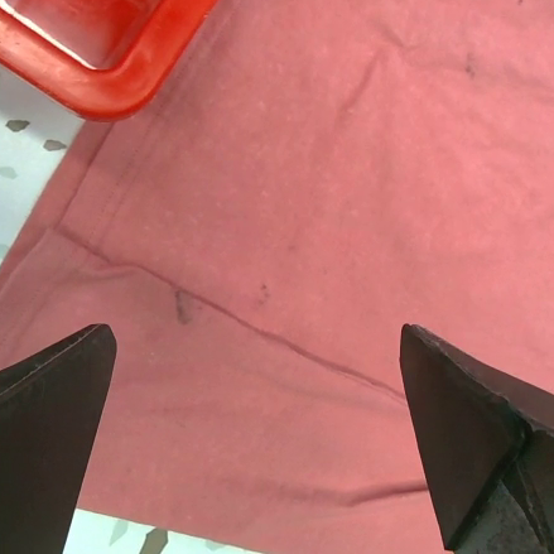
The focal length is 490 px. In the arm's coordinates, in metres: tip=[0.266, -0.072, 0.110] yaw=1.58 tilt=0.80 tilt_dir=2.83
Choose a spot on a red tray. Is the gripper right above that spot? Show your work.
Red tray: pixel (92, 23)
Where the gripper would land: (199, 285)
Gap right in the picture ≈ -0.047 m
Gap up in the picture ≈ 0.118 m
Picture right, in the arm's axes = (cos(yaw), sin(yaw)) = (cos(1.58), sin(1.58)) = (-0.009, 1.000)
Picture up, in the arm's axes = (-sin(yaw), cos(yaw)) = (-1.000, -0.009)
Move = gap right · picture right + gap up · picture up = -0.047 · (-0.009, 1.000) + 0.118 · (-1.000, -0.009) = (-0.118, -0.048) m
Goal = tip + move = (0.266, -0.072) + (-0.118, -0.048) = (0.148, -0.120) m
Distance to move = √((-0.118)² + (-0.048)²) = 0.127 m
Lined up (within 0.02 m)? 0.127 ≥ 0.02, so no
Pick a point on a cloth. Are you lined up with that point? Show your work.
Cloth: pixel (427, 136)
Where the gripper would land: (199, 285)
Gap right in the picture ≈ 0.129 m
Gap up in the picture ≈ 0.080 m
Picture right, in the arm's axes = (cos(yaw), sin(yaw)) = (cos(1.58), sin(1.58)) = (-0.009, 1.000)
Picture up, in the arm's axes = (-sin(yaw), cos(yaw)) = (-1.000, -0.009)
Move = gap right · picture right + gap up · picture up = 0.129 · (-0.009, 1.000) + 0.080 · (-1.000, -0.009) = (-0.081, 0.128) m
Goal = tip + move = (0.266, -0.072) + (-0.081, 0.128) = (0.185, 0.056) m
Distance to move = √((-0.081)² + 0.128²) = 0.151 m
Lined up (within 0.02 m)? 0.151 ≥ 0.02, so no
